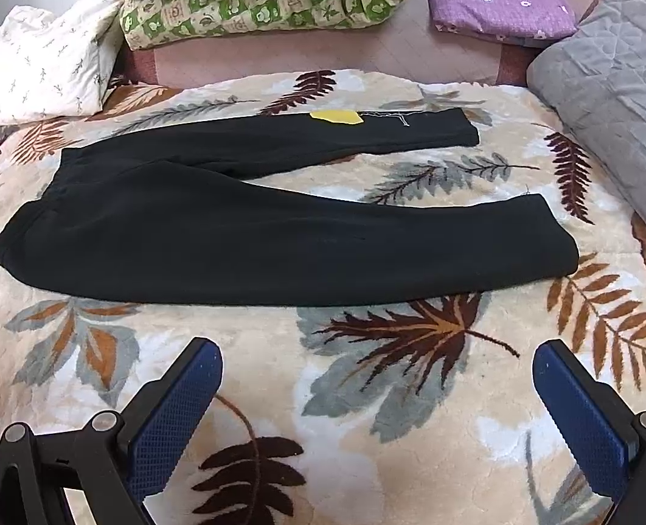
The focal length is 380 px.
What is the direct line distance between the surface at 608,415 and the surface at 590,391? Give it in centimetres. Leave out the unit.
1.0

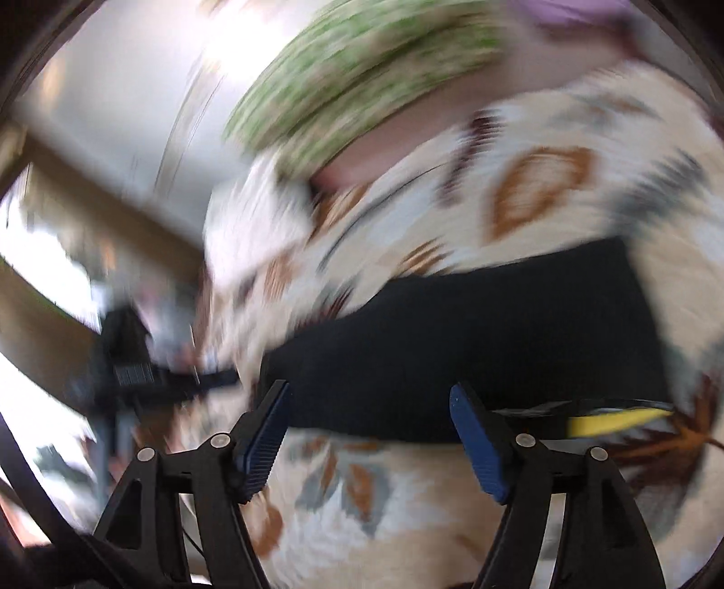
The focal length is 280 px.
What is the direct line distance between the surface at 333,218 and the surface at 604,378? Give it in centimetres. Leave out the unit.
51.1

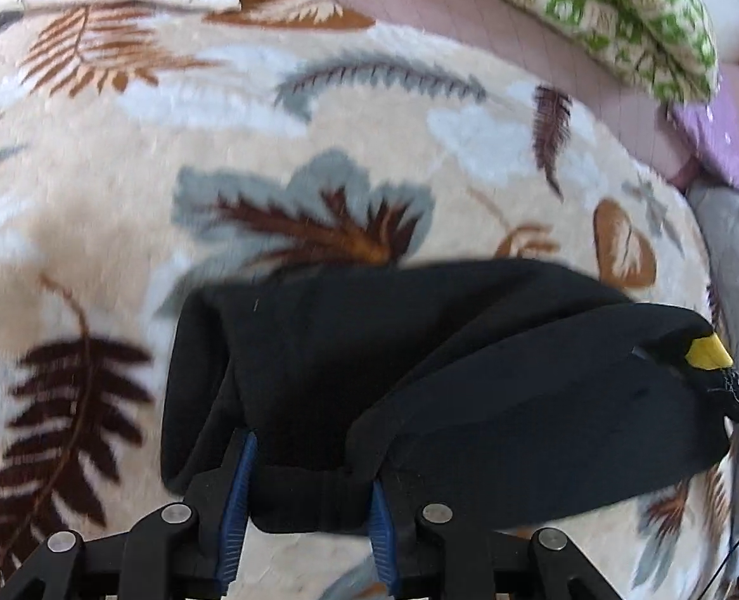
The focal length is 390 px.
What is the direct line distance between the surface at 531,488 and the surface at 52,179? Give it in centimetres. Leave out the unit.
29.4

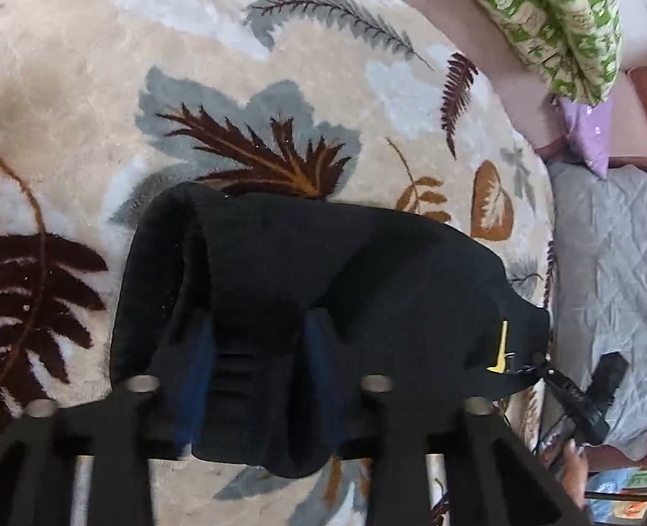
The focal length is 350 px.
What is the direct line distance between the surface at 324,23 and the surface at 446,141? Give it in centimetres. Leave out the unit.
17.2

